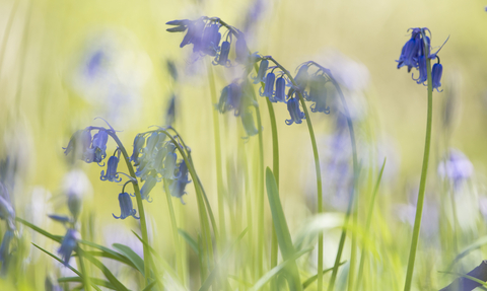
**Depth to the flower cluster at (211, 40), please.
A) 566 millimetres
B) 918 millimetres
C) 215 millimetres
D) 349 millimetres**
C

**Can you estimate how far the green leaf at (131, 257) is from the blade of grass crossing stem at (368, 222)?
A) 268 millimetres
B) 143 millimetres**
B

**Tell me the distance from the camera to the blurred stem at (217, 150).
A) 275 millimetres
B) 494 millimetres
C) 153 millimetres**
A

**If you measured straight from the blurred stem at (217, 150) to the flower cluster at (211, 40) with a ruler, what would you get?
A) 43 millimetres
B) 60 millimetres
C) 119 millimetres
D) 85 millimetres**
D

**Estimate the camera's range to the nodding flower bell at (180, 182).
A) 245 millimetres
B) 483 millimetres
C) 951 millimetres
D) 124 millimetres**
A

